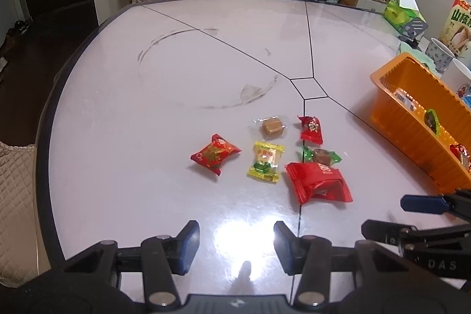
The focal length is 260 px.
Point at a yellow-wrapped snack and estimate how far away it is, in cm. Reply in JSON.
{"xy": [265, 166], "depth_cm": 25.7}
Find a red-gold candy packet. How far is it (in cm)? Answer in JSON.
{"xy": [212, 155], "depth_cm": 24.8}
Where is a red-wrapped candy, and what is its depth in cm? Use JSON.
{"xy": [313, 180], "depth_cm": 24.1}
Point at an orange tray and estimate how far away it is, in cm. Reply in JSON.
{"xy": [404, 127], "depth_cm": 29.4}
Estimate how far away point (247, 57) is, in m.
0.382
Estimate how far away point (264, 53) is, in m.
0.394
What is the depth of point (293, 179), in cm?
25.2
